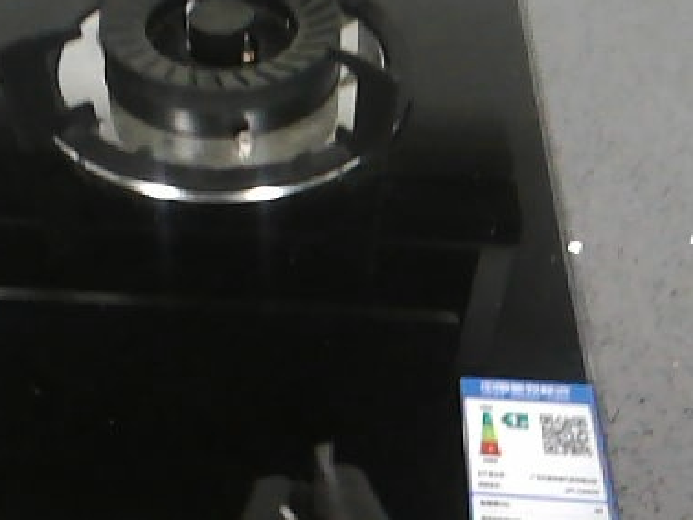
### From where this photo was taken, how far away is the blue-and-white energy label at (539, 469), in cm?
29.9 centimetres

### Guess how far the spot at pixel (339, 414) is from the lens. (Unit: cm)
30.9 centimetres

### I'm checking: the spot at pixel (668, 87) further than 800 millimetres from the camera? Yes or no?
no

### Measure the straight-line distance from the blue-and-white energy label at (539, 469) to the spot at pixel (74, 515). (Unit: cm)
15.1 centimetres

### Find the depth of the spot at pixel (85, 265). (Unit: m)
0.347 metres

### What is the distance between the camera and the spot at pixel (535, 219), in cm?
38.1 centimetres

